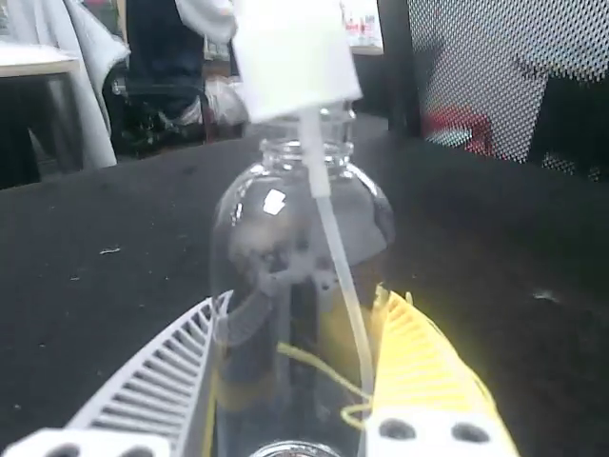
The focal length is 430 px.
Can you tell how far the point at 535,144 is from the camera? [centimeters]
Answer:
40.4 centimeters from the camera.
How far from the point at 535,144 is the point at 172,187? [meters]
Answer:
Somewhere around 0.329 meters.
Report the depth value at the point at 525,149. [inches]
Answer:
The point at 525,149 sits about 16.3 inches away.
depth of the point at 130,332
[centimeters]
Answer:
Close to 19.2 centimeters.
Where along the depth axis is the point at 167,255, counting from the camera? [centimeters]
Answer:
It's roughly 25.0 centimeters from the lens.
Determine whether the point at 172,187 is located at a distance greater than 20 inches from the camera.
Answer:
nope
